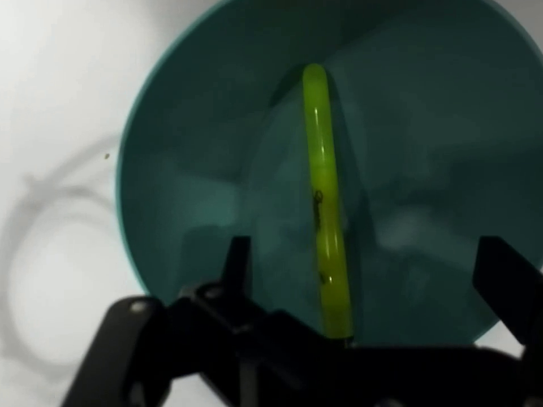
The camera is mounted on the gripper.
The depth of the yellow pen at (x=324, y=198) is 19.8 cm.
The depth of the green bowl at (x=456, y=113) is 19.0 cm.
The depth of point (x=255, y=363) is 9.3 cm.
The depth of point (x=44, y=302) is 23.3 cm.
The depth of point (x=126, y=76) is 19.3 cm.
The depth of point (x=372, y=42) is 17.9 cm.
